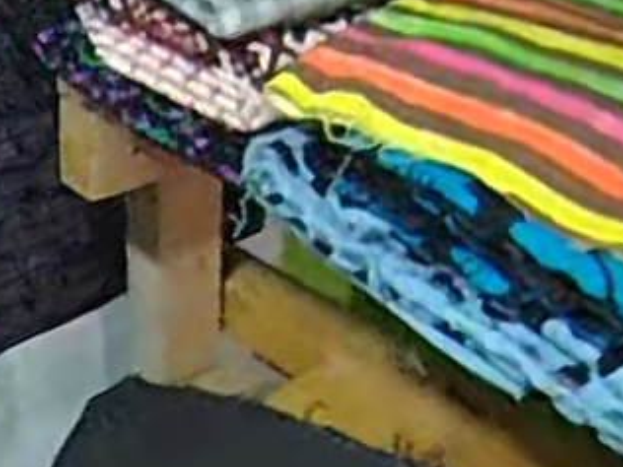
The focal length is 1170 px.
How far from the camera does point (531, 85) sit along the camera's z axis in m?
0.490

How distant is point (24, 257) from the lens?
80.6 centimetres

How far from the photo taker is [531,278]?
446 millimetres

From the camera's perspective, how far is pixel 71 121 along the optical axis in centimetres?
66.0

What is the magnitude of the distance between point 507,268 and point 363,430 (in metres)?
0.367

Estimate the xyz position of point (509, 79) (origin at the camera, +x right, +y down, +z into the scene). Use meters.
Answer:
(0.077, -0.062, 0.493)

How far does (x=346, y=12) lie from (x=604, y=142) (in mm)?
155

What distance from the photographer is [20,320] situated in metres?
0.823

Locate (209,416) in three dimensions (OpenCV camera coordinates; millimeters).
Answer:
(-66, 118, 759)

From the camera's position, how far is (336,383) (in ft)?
2.630

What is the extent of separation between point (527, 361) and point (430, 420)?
31.4 centimetres

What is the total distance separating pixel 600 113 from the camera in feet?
1.555

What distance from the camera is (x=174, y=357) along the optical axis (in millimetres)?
830

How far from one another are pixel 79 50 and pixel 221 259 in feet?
0.812

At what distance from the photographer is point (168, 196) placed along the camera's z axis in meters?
0.781

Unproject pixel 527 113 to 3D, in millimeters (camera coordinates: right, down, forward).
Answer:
(81, -47, 476)
